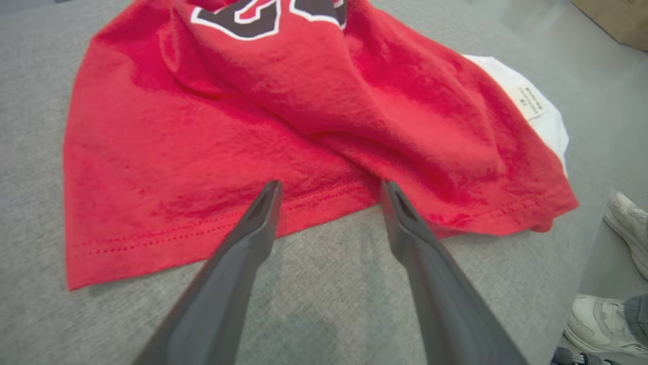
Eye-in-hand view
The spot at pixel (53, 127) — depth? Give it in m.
It's 0.103 m away.
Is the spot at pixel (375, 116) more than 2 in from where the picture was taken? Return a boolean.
true
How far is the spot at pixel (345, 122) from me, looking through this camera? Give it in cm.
11.1 cm.
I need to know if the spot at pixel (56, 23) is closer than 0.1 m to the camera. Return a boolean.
false
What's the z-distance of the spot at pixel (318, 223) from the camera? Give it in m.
Somewhere near 0.118 m.
